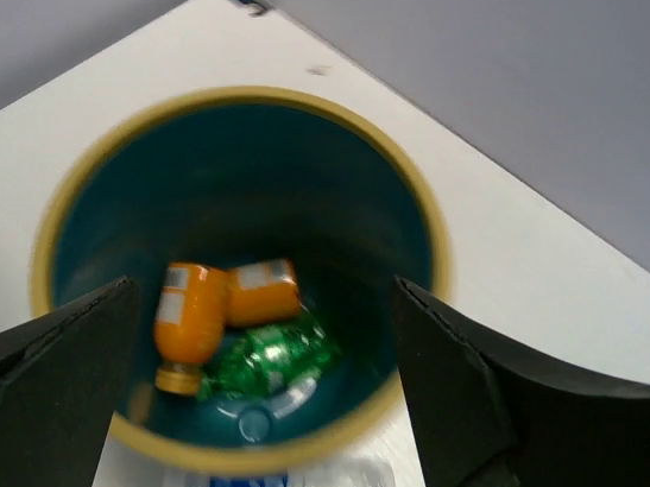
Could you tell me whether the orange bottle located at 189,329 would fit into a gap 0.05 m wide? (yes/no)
No.
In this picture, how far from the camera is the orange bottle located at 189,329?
It's roughly 0.42 m from the lens.
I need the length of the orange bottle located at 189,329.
It measures roughly 0.12 m.
